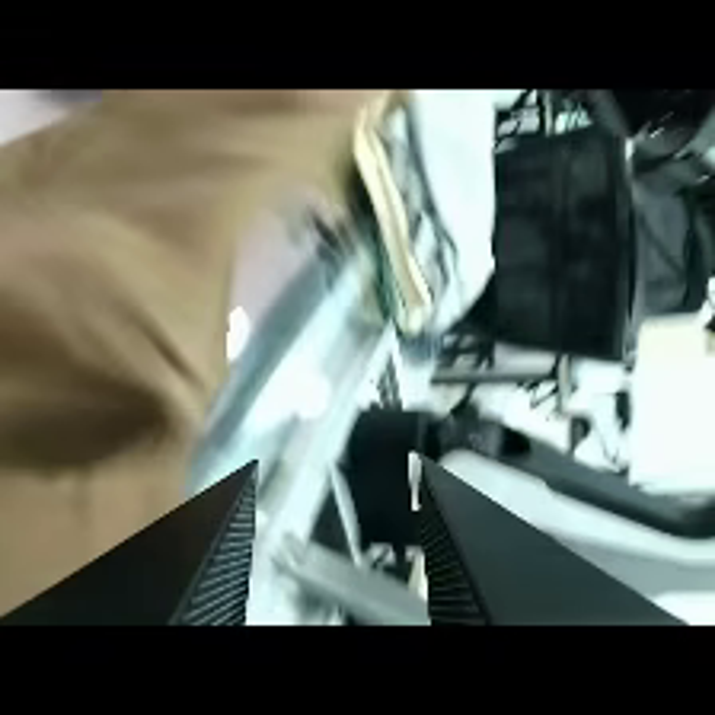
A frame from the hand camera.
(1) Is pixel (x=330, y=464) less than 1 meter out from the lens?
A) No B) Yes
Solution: B
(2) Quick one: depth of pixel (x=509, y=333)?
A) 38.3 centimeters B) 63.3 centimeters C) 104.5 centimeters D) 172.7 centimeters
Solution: D
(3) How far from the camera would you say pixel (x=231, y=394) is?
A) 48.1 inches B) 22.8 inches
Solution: B
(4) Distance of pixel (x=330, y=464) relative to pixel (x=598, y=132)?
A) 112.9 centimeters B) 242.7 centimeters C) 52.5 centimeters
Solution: A
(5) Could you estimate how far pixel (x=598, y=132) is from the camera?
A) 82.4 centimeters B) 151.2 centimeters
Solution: B
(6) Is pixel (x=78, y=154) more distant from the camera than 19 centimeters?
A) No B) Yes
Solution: B
